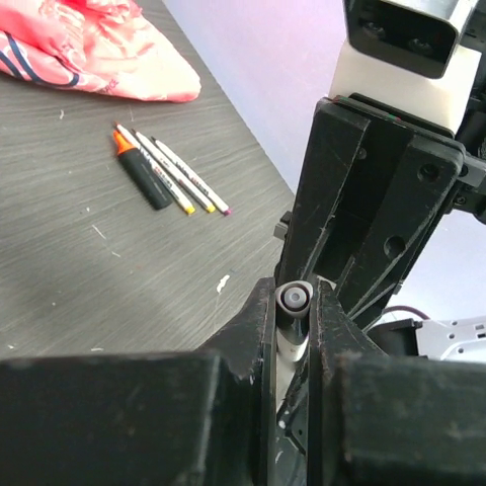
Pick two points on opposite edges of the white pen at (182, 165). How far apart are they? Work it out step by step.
True size: about 13.0 cm
Endpoints: (156, 138), (229, 214)
Apparent size = sqrt((229 - 156)^2 + (214 - 138)^2) = 105 px
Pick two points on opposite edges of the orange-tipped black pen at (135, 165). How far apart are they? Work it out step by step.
True size: about 10.1 cm
Endpoints: (113, 131), (163, 208)
Apparent size = sqrt((163 - 113)^2 + (208 - 131)^2) = 92 px
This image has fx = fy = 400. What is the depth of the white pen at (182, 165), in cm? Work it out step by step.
Depth = focal length * true size / apparent size = 400 * 13.0 / 105 = 49.5 cm
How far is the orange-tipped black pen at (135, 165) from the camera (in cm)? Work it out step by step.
Depth = focal length * true size / apparent size = 400 * 10.1 / 92 = 43.9 cm
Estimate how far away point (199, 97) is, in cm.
61.7
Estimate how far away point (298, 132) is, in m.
0.71
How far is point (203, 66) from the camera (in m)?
0.67
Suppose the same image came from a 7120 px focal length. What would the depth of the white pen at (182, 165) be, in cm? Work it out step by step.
Depth = focal length * true size / apparent size = 7120 * 13.0 / 105 = 881.5 cm
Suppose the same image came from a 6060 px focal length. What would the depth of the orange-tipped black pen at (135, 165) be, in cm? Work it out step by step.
Depth = focal length * true size / apparent size = 6060 * 10.1 / 92 = 665.3 cm
